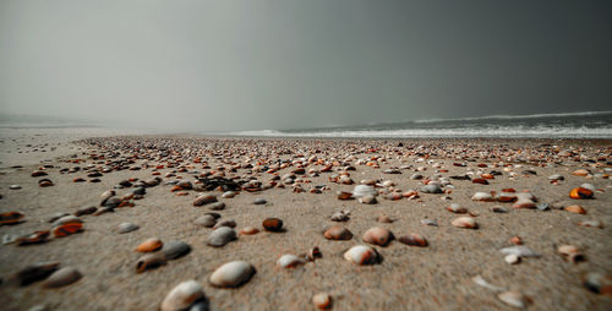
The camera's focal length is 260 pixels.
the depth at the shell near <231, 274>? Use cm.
19.5 centimetres.

